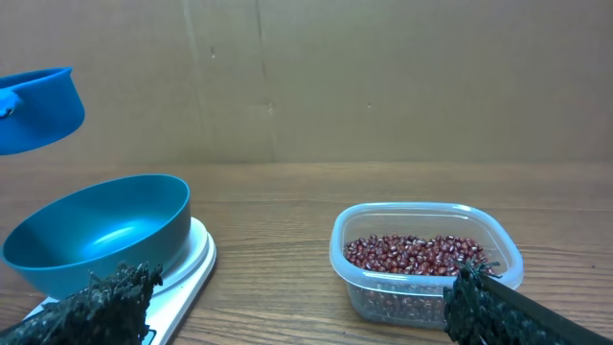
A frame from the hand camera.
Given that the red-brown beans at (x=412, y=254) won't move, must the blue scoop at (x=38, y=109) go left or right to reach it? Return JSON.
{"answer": "right"}
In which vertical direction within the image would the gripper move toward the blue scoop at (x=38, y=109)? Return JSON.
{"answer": "up"}
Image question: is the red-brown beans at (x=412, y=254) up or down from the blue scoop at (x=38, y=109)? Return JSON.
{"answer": "down"}
